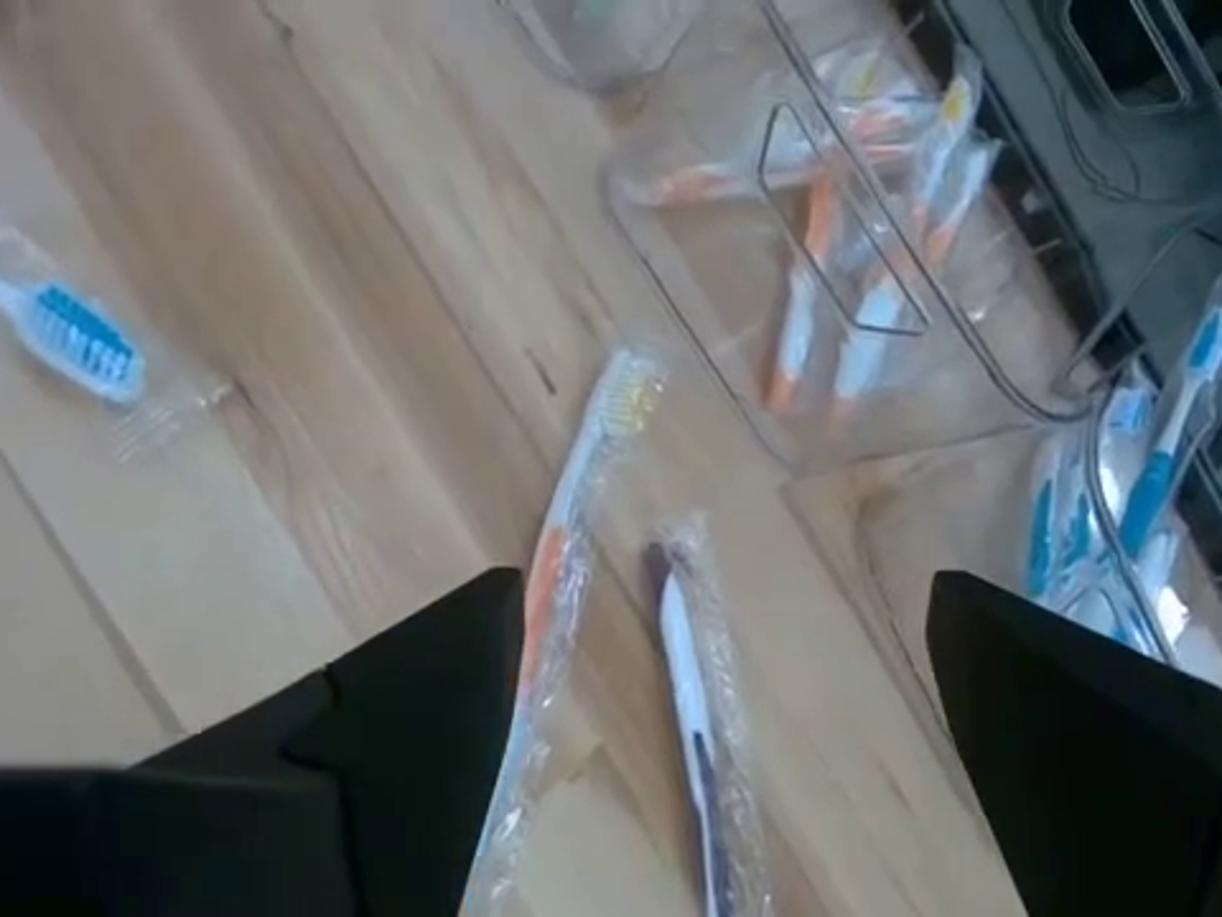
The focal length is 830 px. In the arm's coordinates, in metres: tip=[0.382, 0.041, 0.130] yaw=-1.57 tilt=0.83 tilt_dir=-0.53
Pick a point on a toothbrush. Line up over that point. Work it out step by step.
Toothbrush: at (70, 334)
Spot straight below the gripper: (427, 678)
Error right in the picture ≈ -0.096 m
Error up in the picture ≈ 0.072 m
Picture right, in the arm's axes = (cos(yaw), sin(yaw)) = (cos(-1.57), sin(-1.57)) = (0.001, -1.000)
Picture up, in the arm's axes = (-sin(yaw), cos(yaw)) = (1.000, 0.001)
Move = error right * picture right + error up * picture up = -0.096 * (0.001, -1.000) + 0.072 * (1.000, 0.001) = (0.072, 0.096) m
Target = tip + move = (0.382, 0.041) + (0.072, 0.096) = (0.454, 0.137) m
Distance to move = sqrt(0.072^2 + 0.096^2) = 0.120 m
Lined up to begin with (within 0.02 m)? 0.120 >= 0.02, so no
